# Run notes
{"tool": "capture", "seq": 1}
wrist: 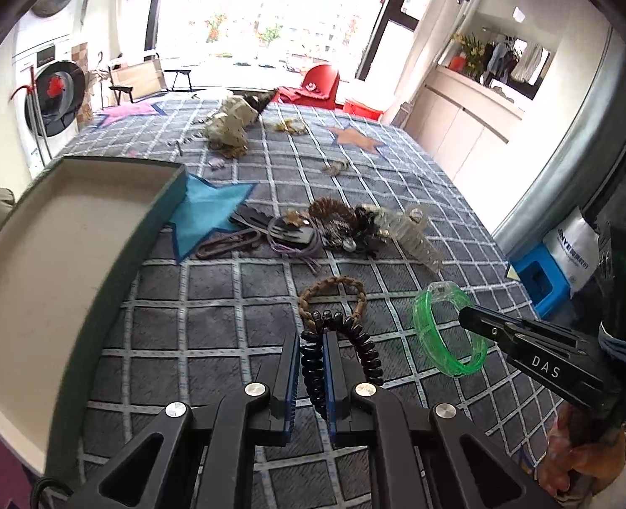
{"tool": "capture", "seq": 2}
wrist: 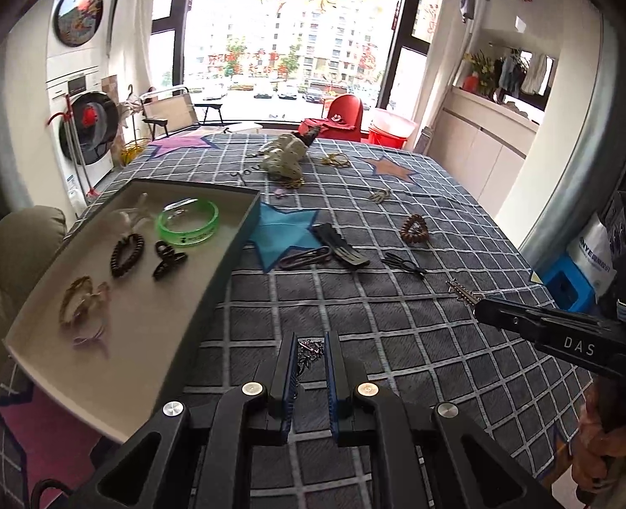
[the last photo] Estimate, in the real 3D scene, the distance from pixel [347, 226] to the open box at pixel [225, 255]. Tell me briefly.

Around 0.171 m.

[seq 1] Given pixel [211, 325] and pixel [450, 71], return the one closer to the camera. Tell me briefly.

Pixel [211, 325], by the look of it.

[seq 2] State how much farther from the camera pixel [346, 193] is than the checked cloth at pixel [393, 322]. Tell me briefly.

Around 0.171 m deeper.

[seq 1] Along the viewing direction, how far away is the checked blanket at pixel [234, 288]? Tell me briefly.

0.193 m or so.

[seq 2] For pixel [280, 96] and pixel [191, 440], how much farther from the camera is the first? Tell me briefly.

1.874 m behind.

